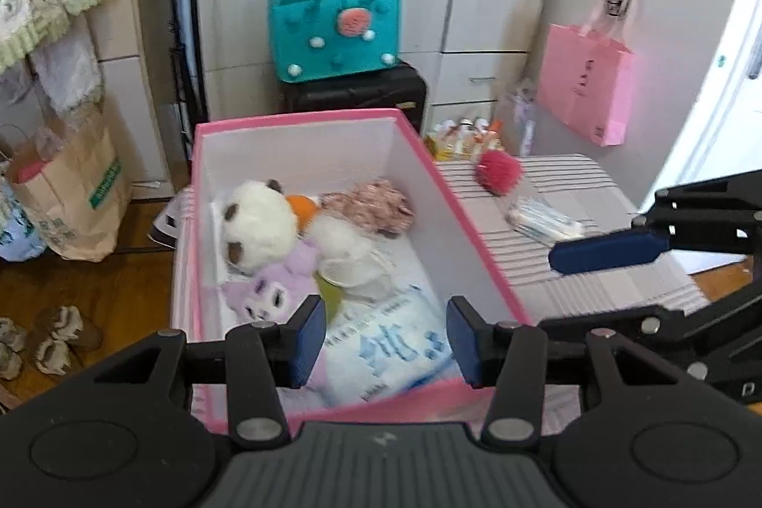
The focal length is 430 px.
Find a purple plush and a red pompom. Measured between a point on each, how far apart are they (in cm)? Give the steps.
Purple plush: at (271, 291), depth ≈ 30.7 cm
Red pompom: at (496, 166), depth ≈ 51.9 cm
Gap in the image plane ≈ 25.1 cm
Depth gap = 51.9 - 30.7 = 21.2 cm
Straight-line distance = √(gap in the image plane² + depth gap²) = √(25.1² + 21.2²) = 32.9 cm
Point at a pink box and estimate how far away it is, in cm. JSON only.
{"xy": [484, 265], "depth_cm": 30.3}
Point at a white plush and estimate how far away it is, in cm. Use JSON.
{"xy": [257, 225], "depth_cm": 35.3}
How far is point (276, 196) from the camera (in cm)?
36.8
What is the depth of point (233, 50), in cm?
100.0
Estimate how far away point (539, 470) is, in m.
0.048
